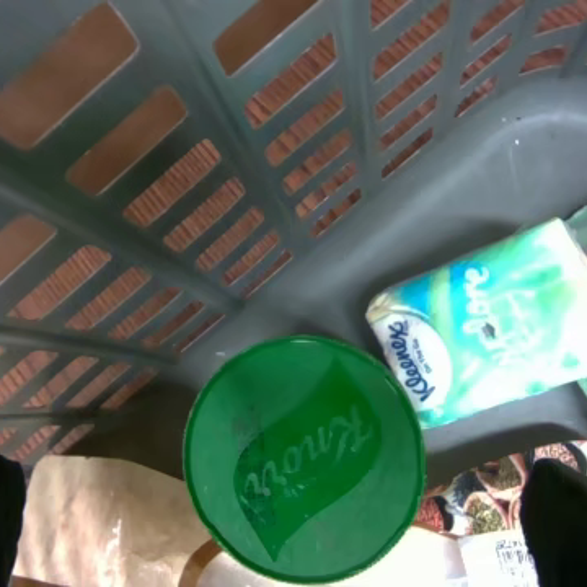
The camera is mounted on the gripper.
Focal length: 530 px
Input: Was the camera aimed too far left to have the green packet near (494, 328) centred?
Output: yes
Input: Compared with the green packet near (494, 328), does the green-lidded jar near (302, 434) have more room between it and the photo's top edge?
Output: yes
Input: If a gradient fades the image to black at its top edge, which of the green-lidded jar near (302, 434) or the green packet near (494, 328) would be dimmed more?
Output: the green packet
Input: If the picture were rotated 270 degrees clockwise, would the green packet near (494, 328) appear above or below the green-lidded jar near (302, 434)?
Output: above
